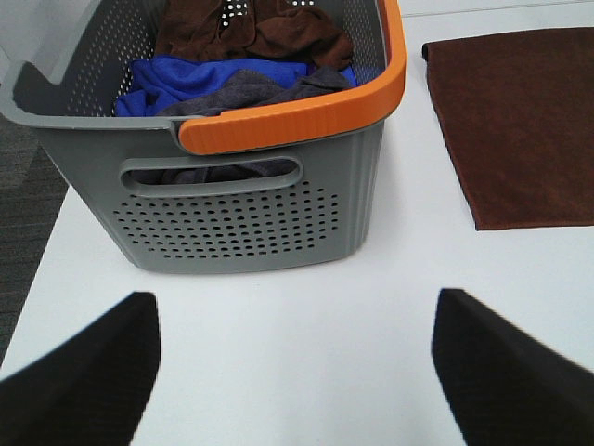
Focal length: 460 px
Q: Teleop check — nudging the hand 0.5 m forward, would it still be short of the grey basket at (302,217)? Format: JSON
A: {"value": false}
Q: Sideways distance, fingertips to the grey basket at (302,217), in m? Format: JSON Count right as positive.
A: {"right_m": 0.009}
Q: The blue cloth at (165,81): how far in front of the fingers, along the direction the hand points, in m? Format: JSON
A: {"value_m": 0.379}
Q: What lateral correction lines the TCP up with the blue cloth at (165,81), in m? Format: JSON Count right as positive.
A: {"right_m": -0.126}
